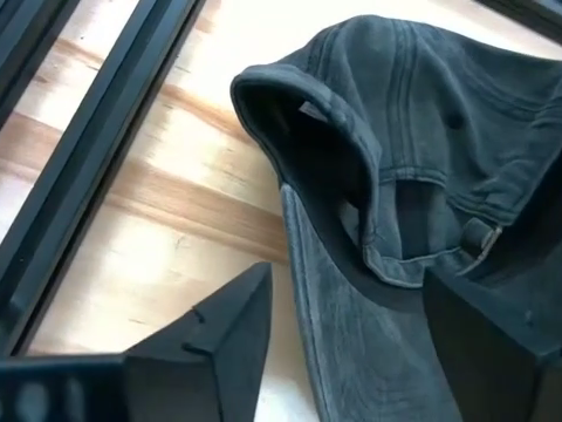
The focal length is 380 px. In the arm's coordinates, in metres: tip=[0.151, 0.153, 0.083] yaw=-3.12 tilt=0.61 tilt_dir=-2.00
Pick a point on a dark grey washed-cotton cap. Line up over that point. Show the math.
Dark grey washed-cotton cap: at (456, 176)
Where the gripper would land: (307, 283)
Gap right in the image: about 0.092 m
Gap up in the image: about 0.060 m
Image right, in the arm's axes = (cos(yaw), sin(yaw)) = (cos(-3.12), sin(-3.12)) = (-1.000, -0.022)
Image up, in the arm's axes = (-sin(yaw), cos(yaw)) = (0.022, -1.000)
Move = gap right * image right + gap up * image up = 0.092 * (-1.000, -0.022) + 0.060 * (0.022, -1.000) = (-0.091, -0.062) m
Target = tip + move = (0.151, 0.153) + (-0.091, -0.062) = (0.060, 0.091) m
Distance to move = sqrt((-0.091)^2 + (-0.062)^2) = 0.110 m
Already lined up (within 0.02 m)? 0.110 >= 0.02, so no
